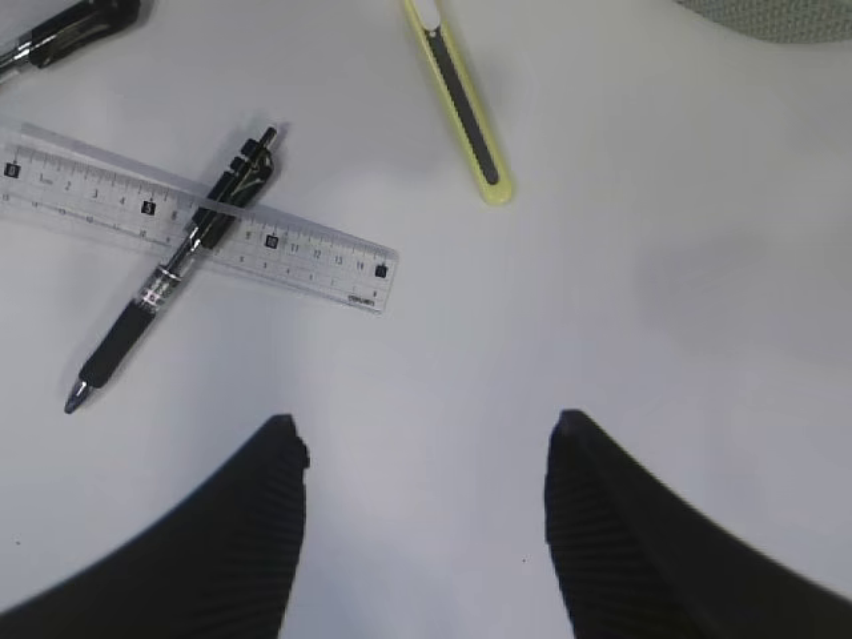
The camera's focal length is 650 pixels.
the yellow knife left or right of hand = right
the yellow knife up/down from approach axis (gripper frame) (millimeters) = up 29
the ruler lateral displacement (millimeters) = left 90
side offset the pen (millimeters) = left 101
